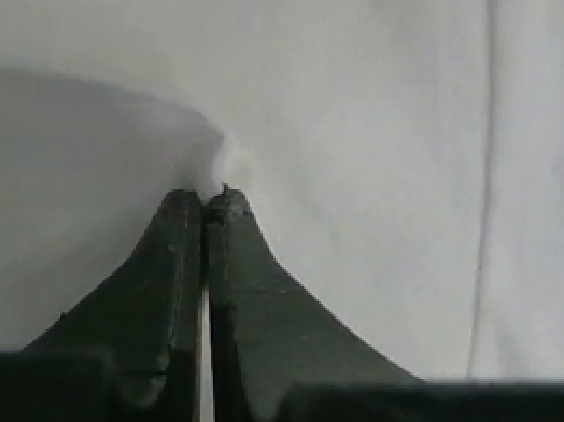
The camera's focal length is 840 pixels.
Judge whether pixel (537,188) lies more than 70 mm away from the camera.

Yes

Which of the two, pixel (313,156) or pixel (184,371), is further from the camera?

Pixel (313,156) is farther.

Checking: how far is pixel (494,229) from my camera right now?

Maybe 176 mm.

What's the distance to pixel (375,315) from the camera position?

Depth: 175 mm.

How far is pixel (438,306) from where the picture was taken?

178 mm or so.

